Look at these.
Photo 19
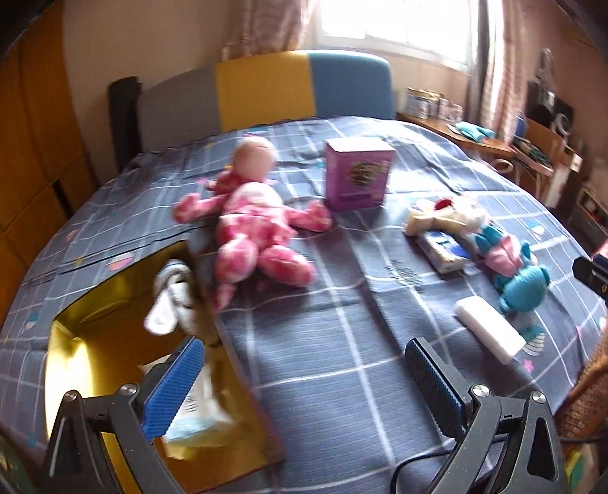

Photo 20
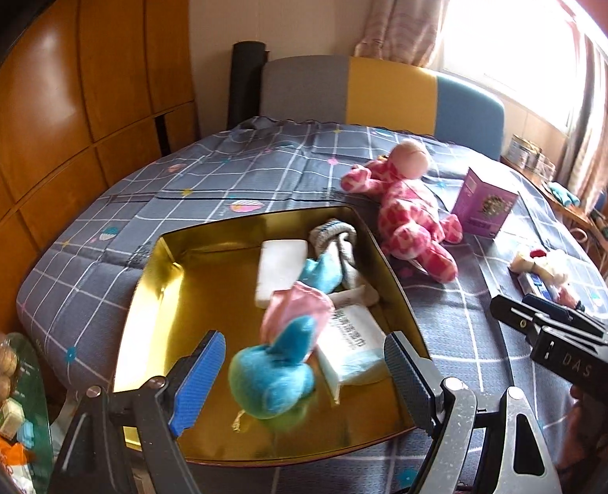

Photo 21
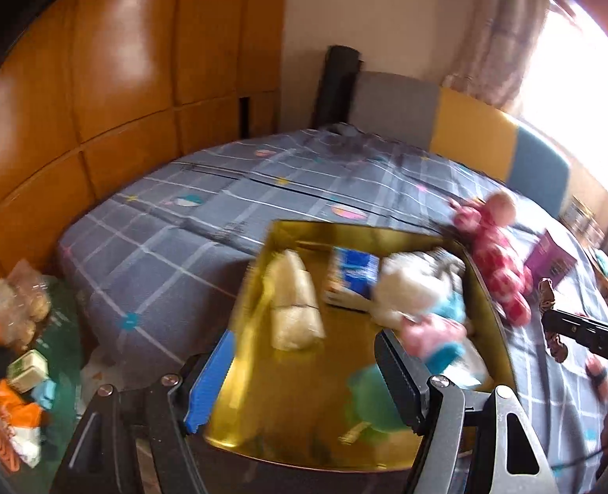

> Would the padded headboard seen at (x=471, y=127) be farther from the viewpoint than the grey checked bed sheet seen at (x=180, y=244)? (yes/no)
yes
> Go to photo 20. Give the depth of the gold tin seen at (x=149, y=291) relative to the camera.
25.0 cm
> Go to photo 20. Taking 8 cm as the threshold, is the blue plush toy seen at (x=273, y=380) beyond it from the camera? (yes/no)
yes
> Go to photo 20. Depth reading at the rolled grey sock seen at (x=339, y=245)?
27.5 cm
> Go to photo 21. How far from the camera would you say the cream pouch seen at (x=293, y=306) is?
24.3 cm
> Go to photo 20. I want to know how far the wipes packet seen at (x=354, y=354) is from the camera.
19.4 cm
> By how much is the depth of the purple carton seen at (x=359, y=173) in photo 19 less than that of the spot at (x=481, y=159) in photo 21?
39.1 cm
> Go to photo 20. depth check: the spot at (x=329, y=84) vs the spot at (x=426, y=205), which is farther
the spot at (x=329, y=84)
